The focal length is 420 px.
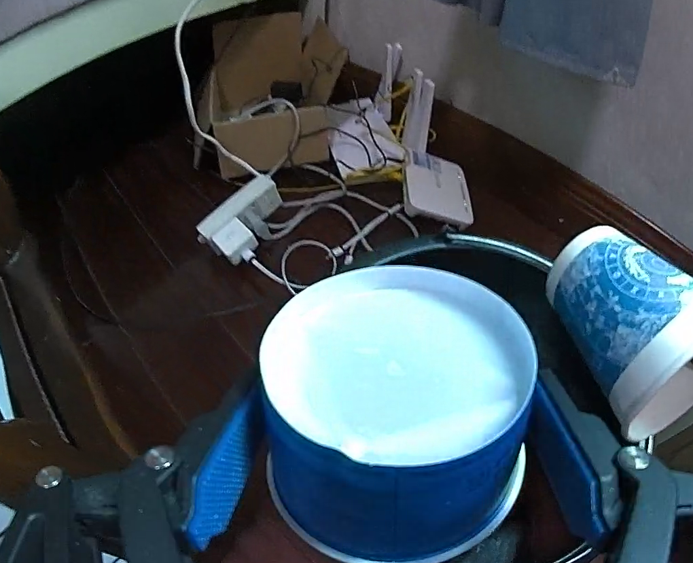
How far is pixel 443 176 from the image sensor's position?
656 millimetres

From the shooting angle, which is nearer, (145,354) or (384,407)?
(384,407)

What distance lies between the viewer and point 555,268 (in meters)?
0.176

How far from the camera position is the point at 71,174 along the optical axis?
0.726 meters

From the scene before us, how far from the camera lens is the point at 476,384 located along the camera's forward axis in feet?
0.307

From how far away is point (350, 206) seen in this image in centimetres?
65.4

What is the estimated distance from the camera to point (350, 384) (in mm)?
96

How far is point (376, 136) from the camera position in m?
0.730

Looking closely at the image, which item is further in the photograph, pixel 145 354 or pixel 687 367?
pixel 145 354

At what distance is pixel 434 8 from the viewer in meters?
0.621

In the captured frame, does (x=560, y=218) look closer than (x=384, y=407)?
No

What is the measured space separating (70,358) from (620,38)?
0.696 meters

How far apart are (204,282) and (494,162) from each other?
54.8 cm

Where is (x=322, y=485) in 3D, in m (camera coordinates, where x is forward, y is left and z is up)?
(0.089, 0.007, -0.047)

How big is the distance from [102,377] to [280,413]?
1.670 ft

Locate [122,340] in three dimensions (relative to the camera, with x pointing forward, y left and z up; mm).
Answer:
(510, 311, -82)

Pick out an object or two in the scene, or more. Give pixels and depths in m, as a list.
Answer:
- dark wooden floor [149,279]: 0.572 m
- patterned paper cup [625,310]: 0.135 m
- black trash bin [475,255]: 0.292 m
- white router [438,201]: 0.619 m
- blue cup [397,456]: 0.080 m
- power strip [241,225]: 0.566 m

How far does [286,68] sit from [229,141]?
284mm
